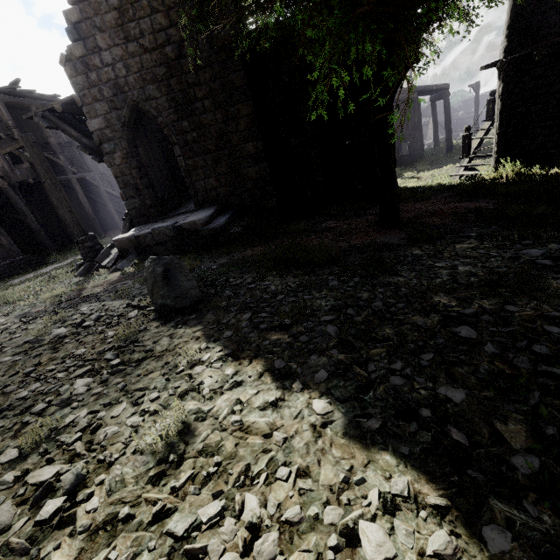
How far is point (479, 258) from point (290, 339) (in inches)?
135

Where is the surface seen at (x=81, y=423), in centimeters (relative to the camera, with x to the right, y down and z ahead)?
(-183, 133, 259)

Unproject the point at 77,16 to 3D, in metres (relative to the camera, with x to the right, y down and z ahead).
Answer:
(-6.40, -8.34, 8.85)

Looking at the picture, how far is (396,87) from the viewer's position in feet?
33.7

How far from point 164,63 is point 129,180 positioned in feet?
13.9

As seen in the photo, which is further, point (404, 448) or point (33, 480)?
point (33, 480)

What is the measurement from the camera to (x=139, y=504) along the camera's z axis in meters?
1.85

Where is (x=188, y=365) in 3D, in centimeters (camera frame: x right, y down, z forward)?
(-105, 98, 322)

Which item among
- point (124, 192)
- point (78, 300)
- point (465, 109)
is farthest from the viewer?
point (465, 109)

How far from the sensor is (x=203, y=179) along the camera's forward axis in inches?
428

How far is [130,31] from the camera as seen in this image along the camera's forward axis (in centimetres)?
900

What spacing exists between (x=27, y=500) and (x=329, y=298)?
356 cm

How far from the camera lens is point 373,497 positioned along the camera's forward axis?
163 centimetres

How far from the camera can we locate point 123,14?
881 cm

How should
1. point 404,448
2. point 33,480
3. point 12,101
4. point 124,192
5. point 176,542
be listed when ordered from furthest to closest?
point 12,101 → point 124,192 → point 33,480 → point 404,448 → point 176,542

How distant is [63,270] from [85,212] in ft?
55.7

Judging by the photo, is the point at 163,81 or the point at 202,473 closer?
the point at 202,473

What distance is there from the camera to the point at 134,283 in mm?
6871

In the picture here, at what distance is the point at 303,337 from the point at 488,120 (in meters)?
16.3

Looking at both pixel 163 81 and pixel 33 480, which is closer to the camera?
pixel 33 480

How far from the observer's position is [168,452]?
2174mm

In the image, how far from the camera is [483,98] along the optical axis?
2202 inches

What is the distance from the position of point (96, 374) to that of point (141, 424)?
135cm
